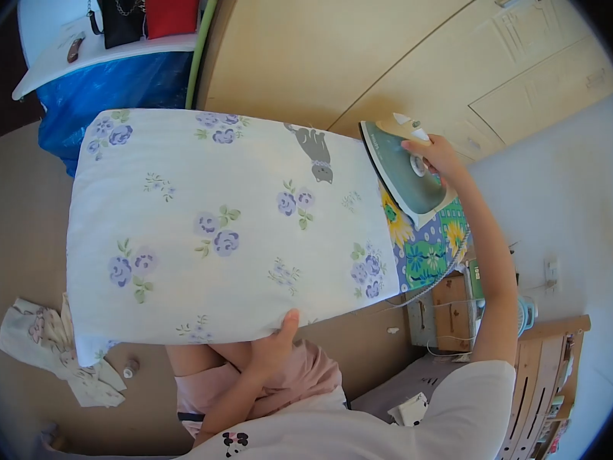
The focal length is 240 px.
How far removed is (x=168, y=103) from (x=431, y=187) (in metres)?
0.654

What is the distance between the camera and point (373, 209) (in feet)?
1.338

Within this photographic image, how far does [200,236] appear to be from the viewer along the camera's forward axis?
0.256 metres

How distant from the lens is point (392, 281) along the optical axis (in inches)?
15.43

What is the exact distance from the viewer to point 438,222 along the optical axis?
0.502m

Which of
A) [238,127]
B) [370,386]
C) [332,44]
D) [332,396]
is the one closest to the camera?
[238,127]

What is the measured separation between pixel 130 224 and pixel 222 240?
0.115 m

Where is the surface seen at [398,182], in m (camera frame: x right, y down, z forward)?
(0.174, -0.089, 0.416)

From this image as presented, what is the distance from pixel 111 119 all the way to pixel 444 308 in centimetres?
116.1

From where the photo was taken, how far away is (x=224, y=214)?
27.5 centimetres

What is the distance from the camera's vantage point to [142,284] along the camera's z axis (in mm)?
206

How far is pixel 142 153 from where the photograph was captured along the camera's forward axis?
23.0 cm

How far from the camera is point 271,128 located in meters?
0.338

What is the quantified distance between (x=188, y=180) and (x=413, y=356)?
1.193 meters

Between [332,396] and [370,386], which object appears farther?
[370,386]

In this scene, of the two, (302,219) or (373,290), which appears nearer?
(302,219)

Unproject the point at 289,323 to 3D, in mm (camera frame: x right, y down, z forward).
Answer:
(-21, 121, 287)

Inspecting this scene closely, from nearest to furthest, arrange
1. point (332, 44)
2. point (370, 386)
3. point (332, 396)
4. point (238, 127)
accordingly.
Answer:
point (238, 127), point (332, 44), point (332, 396), point (370, 386)

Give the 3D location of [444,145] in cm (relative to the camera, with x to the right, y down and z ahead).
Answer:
(24.0, -14.5, 33.7)

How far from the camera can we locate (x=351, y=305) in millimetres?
343

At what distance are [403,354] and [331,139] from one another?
1.082 meters

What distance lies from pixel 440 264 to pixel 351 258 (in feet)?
0.868
